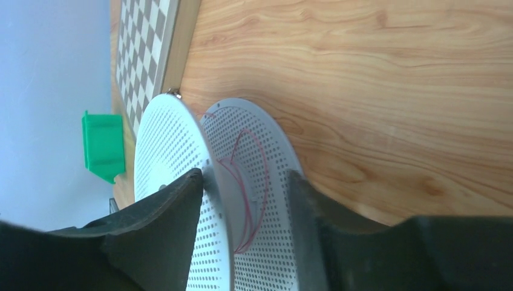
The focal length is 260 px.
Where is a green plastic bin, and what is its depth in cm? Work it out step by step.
Location: (102, 125)
Edge pixels: (101, 114), (105, 180)
Apparent size = √((105 - 101)² + (180 - 114)²) = 66 px
Physical size ≈ 15.9 cm
Depth = focal length × physical size / apparent size = 260 × 15.9 / 66 = 62.6 cm
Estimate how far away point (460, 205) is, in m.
0.11
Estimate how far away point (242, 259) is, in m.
0.22
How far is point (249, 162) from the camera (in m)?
0.22
